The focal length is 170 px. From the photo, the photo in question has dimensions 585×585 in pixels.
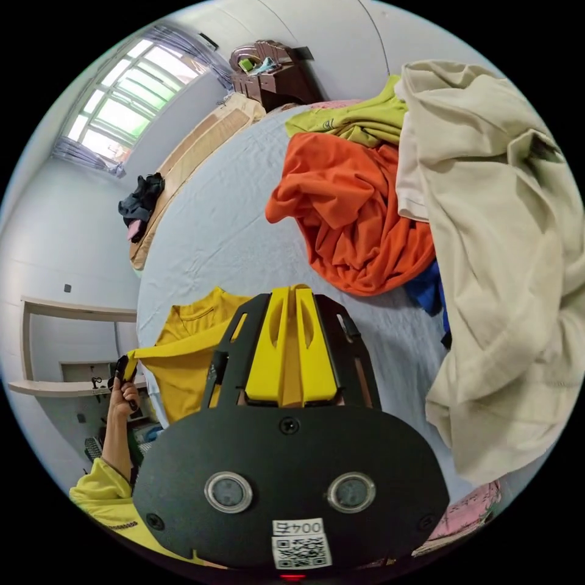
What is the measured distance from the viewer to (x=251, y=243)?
1.286 feet

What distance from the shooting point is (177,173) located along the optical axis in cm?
150.5

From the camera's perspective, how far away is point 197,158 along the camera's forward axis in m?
1.327

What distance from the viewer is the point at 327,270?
292 millimetres

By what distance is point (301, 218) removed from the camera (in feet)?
0.939

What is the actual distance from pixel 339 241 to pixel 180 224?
647 mm

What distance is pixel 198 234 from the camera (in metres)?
0.494

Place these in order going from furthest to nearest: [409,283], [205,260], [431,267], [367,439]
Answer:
[205,260]
[409,283]
[431,267]
[367,439]

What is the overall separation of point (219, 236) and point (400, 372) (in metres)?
0.539

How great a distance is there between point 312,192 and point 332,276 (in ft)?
0.462

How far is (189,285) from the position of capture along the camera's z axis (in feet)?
1.587

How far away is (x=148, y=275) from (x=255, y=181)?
711 mm

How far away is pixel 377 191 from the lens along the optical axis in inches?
7.24

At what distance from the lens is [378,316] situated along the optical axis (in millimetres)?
266

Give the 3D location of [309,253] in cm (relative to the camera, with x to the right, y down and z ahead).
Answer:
(3.0, -7.7, 30.0)

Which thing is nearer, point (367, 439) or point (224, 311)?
point (367, 439)

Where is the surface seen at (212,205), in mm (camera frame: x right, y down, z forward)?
(-271, -303, 482)

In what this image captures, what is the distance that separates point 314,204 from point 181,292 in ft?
1.669

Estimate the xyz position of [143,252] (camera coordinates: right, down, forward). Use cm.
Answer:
(-201.8, -59.0, 170.3)

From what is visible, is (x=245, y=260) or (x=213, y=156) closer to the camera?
(x=245, y=260)

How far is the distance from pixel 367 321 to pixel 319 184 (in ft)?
0.737

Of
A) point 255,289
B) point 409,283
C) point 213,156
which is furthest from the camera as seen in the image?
point 213,156

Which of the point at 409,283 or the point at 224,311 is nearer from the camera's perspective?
the point at 409,283
